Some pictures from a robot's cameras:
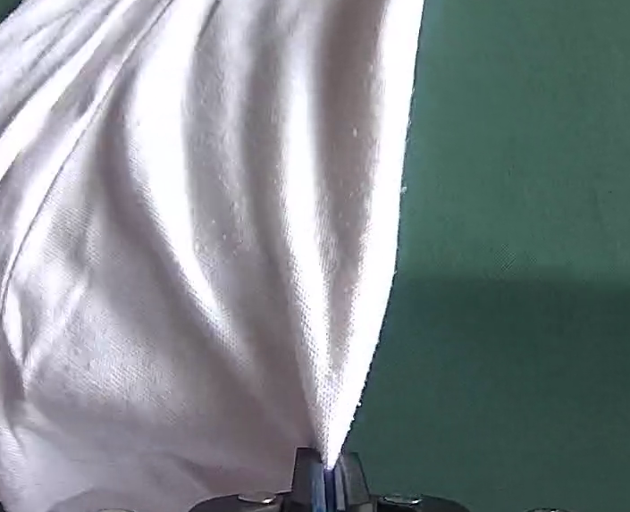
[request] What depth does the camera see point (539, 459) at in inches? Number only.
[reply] 5.3
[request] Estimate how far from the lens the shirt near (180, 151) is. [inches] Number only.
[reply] 7.4
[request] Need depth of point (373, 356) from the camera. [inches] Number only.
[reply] 5.7
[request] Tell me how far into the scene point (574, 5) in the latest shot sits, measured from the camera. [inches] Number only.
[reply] 8.6
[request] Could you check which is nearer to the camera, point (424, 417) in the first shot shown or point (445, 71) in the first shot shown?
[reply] point (424, 417) in the first shot shown
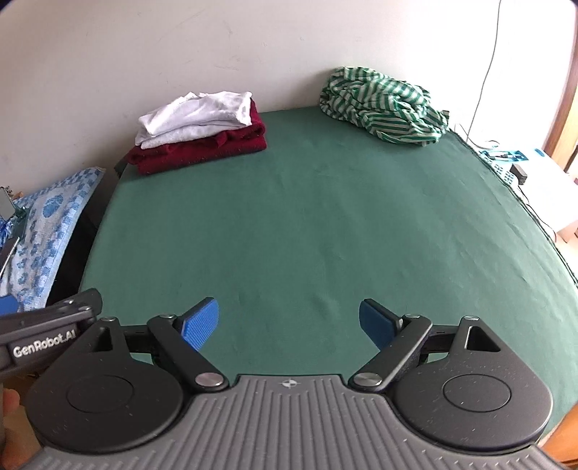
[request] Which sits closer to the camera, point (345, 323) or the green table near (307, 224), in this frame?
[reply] point (345, 323)
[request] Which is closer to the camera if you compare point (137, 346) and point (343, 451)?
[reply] point (343, 451)
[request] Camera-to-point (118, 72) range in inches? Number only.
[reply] 17.8
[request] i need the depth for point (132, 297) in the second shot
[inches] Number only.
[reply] 11.7
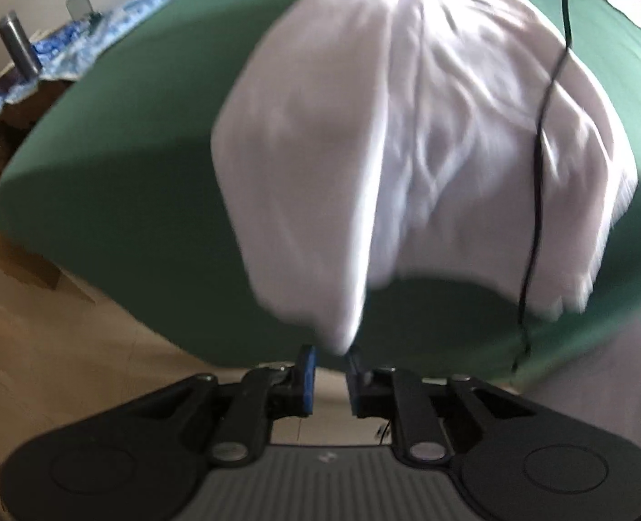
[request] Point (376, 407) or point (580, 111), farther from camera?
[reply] point (580, 111)
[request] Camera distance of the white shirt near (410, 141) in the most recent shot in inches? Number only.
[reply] 5.2
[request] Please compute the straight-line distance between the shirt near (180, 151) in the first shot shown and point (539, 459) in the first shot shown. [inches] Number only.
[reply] 5.1
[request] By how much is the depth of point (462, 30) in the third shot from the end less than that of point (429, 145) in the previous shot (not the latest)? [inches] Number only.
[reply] 10.7
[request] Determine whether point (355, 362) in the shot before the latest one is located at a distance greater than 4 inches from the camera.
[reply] yep
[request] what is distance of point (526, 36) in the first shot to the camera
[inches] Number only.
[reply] 8.3
